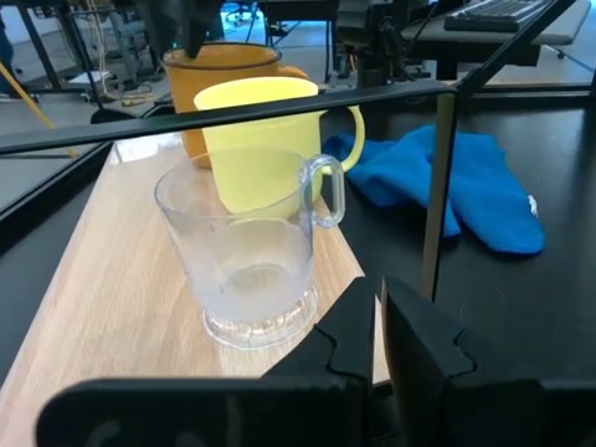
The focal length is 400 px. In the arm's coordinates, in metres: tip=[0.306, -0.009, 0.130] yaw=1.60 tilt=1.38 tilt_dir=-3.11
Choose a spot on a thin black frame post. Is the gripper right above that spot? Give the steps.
Thin black frame post: at (440, 186)
Going straight down, the gripper lands: below the picture
Gap right in the picture ~ 0.023 m
Gap up in the picture ~ 0.038 m
Picture right, in the arm's axes = (cos(yaw), sin(yaw)) = (cos(1.60), sin(1.60)) = (-0.029, 1.000)
Picture up, in the arm's axes = (-sin(yaw), cos(yaw)) = (-1.000, -0.029)
Move = gap right * picture right + gap up * picture up = 0.023 * (-0.029, 1.000) + 0.038 * (-1.000, -0.029) = (-0.039, 0.022) m
Target = tip + move = (0.306, -0.009) + (-0.039, 0.022) = (0.267, 0.013) m
Length of the move = sqrt((-0.039)**2 + 0.022**2) = 0.045 m
Lined up (within 0.02 m)? 0.045 >= 0.02, so no
